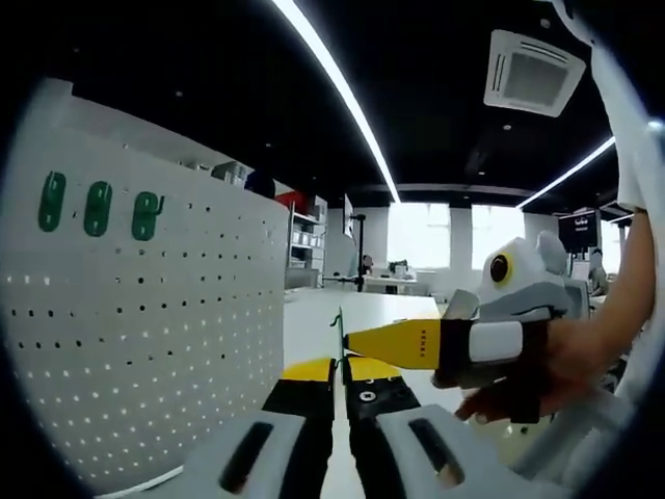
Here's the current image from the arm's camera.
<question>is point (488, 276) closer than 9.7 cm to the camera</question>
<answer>No.</answer>
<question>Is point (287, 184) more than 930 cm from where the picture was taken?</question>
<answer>No.</answer>
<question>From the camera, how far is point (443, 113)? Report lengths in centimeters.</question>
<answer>About 222.6 cm.</answer>
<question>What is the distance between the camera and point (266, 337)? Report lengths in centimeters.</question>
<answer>It's 32.1 cm away.</answer>
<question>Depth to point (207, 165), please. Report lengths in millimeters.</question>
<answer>Looks like 2186 mm.</answer>
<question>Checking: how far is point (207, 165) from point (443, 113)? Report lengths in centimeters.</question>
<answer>They're about 308.8 cm apart.</answer>
